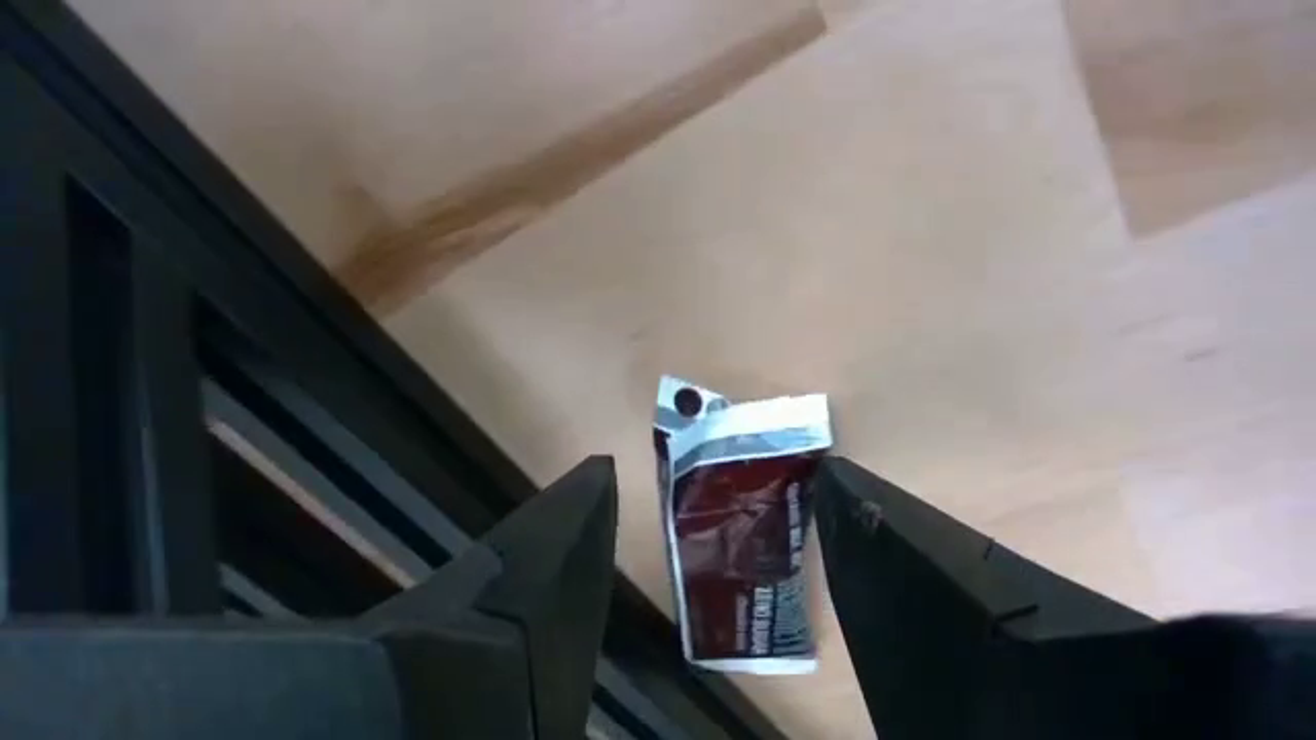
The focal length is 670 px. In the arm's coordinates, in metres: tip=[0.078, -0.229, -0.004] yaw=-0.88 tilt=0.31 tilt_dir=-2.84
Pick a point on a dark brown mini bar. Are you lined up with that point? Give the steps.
Dark brown mini bar: pixel (745, 543)
Going straight down, the gripper lands at: (724, 475)
Offset right in the image ≈ 0.005 m
Offset up in the image ≈ -0.014 m
Image right, in the arm's axes = (cos(yaw), sin(yaw)) = (cos(-0.88), sin(-0.88)) = (0.637, -0.771)
Image up, in the arm's axes = (-sin(yaw), cos(yaw)) = (0.771, 0.637)
Move = offset right * image right + offset up * image up = 0.005 * (0.637, -0.771) + (-0.014) * (0.771, 0.637) = (-0.008, -0.013) m
Goal = tip + move = (0.078, -0.229) + (-0.008, -0.013) = (0.070, -0.242) m
Distance to move = sqrt((-0.008)^2 + (-0.013)^2) = 0.015 m
Lined up (within 0.02 m)? 0.015 < 0.02, so yes
